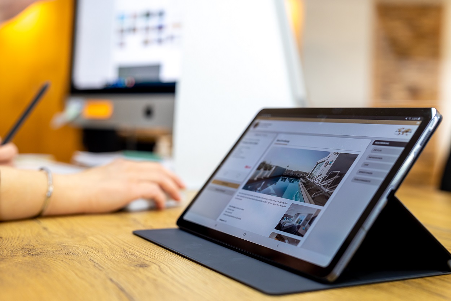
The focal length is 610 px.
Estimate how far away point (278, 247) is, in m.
0.552
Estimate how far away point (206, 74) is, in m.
1.038
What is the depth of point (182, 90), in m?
1.025
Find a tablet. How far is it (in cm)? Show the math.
Pixel: (309, 183)
Edges: (191, 232), (440, 118)
Apparent span = sqrt((440 - 191)**2 + (232 - 118)**2) = 274 px
Physical span ~ 25.7 cm
Distance from the camera = focal length * physical span / apparent span = 610 * 25.7 / 274 = 57.2 cm
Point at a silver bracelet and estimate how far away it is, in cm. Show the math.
Pixel: (48, 190)
Edges: (41, 214), (49, 169)
Apparent span = sqrt((49 - 41)**2 + (214 - 169)**2) = 46 px
Physical span ~ 5.6 cm
Distance from the camera = focal length * physical span / apparent span = 610 * 5.6 / 46 = 74.3 cm
